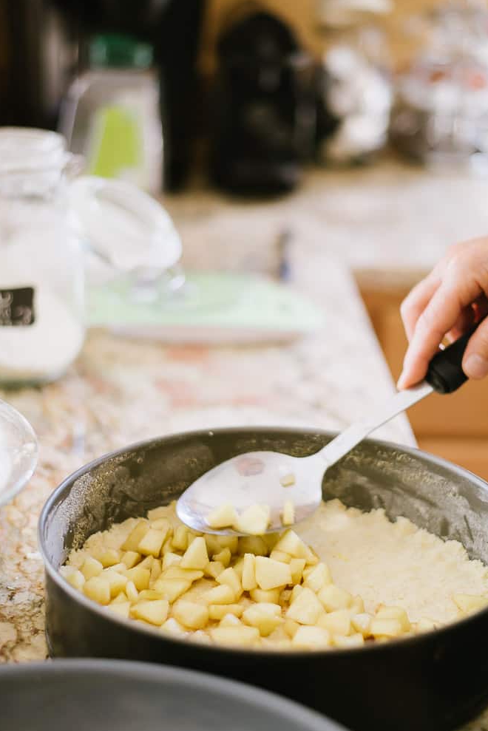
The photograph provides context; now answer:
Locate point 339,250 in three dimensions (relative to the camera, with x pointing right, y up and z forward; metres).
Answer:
(0.18, 0.21, 1.81)

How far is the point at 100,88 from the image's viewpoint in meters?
1.94

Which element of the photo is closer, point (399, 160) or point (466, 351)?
point (466, 351)

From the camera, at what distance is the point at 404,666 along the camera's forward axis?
1.97 ft

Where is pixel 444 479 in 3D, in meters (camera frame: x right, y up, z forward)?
(0.17, -0.10, 0.83)

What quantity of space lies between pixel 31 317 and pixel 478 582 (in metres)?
0.63

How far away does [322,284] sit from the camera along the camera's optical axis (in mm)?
1668

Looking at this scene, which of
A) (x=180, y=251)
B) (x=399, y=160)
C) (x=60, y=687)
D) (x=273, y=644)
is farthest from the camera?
(x=399, y=160)

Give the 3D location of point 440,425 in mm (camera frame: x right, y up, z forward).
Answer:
(347, -106, 1702)

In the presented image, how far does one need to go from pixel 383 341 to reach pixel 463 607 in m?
1.06

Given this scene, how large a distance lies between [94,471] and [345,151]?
1723mm

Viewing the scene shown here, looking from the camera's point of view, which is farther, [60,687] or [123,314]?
[123,314]

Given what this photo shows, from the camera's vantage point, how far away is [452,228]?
6.37 feet

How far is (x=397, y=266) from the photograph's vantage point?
172 centimetres

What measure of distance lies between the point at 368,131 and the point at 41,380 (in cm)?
138

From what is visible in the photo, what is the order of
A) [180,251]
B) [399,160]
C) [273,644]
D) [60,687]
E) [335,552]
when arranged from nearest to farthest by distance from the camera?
[60,687]
[273,644]
[335,552]
[180,251]
[399,160]

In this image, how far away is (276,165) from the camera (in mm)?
2145

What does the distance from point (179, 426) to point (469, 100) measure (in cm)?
154

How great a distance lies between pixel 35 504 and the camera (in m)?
0.96

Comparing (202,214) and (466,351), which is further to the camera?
(202,214)

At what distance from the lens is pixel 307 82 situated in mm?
2365

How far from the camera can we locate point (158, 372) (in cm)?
132

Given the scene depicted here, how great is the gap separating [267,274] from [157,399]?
1.73ft
